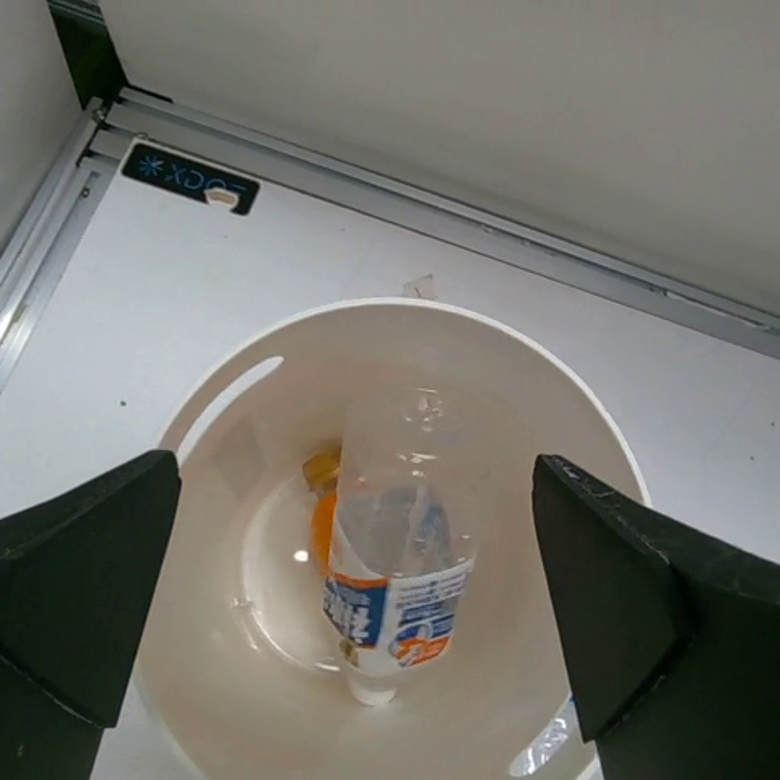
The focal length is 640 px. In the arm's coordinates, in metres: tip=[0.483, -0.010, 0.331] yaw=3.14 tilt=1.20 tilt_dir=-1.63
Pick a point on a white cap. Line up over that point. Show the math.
White cap: pixel (374, 697)
Spot straight below the gripper: (308, 547)
Offset right in the image ~ 0.033 m
Offset up in the image ~ -0.076 m
Image right, in the arm's axes = (cos(yaw), sin(yaw)) = (cos(3.14), sin(3.14)) = (-1.000, 0.002)
Image up, in the arm's axes = (-sin(yaw), cos(yaw)) = (-0.002, -1.000)
Move = offset right * image right + offset up * image up = 0.033 * (-1.000, 0.002) + (-0.076) * (-0.002, -1.000) = (-0.033, 0.076) m
Goal = tip + move = (0.483, -0.010) + (-0.033, 0.076) = (0.450, 0.066) m
Distance to move = sqrt((-0.033)**2 + 0.076**2) = 0.083 m
Lined up before the move (within 0.02 m)? 0.083 >= 0.02, so no
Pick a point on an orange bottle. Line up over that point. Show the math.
Orange bottle: pixel (324, 467)
Spot straight below the gripper: (308, 547)
Offset right in the image ~ 0.006 m
Offset up in the image ~ 0.042 m
Image right, in the arm's axes = (cos(yaw), sin(yaw)) = (cos(3.14), sin(3.14)) = (-1.000, 0.002)
Image up, in the arm's axes = (-sin(yaw), cos(yaw)) = (-0.002, -1.000)
Move = offset right * image right + offset up * image up = 0.006 * (-1.000, 0.002) + 0.042 * (-0.002, -1.000) = (-0.006, -0.042) m
Goal = tip + move = (0.483, -0.010) + (-0.006, -0.042) = (0.477, -0.052) m
Distance to move = sqrt((-0.006)**2 + (-0.042)**2) = 0.042 m
Lined up before the move (within 0.02 m)? 0.042 >= 0.02, so no
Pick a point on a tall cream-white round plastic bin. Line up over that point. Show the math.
Tall cream-white round plastic bin: pixel (244, 683)
Spot straight below the gripper: (308, 547)
Offset right in the image ~ -0.029 m
Offset up in the image ~ -0.065 m
Image right, in the arm's axes = (cos(yaw), sin(yaw)) = (cos(3.14), sin(3.14)) = (-1.000, 0.002)
Image up, in the arm's axes = (-sin(yaw), cos(yaw)) = (-0.002, -1.000)
Move = offset right * image right + offset up * image up = -0.029 * (-1.000, 0.002) + (-0.065) * (-0.002, -1.000) = (0.029, 0.065) m
Goal = tip + move = (0.483, -0.010) + (0.029, 0.065) = (0.512, 0.055) m
Distance to move = sqrt(0.029**2 + 0.065**2) = 0.071 m
Lined up before the move (within 0.02 m)? 0.071 >= 0.02, so no
